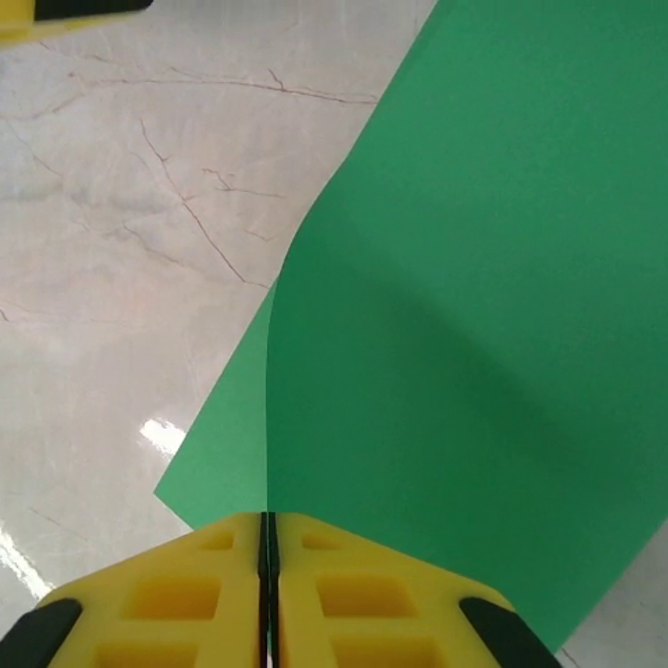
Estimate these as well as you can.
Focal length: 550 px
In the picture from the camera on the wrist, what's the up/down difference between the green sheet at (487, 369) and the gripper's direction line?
Up: 1.4cm
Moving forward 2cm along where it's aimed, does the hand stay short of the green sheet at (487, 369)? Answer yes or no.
Yes
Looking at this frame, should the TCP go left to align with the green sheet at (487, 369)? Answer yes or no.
No
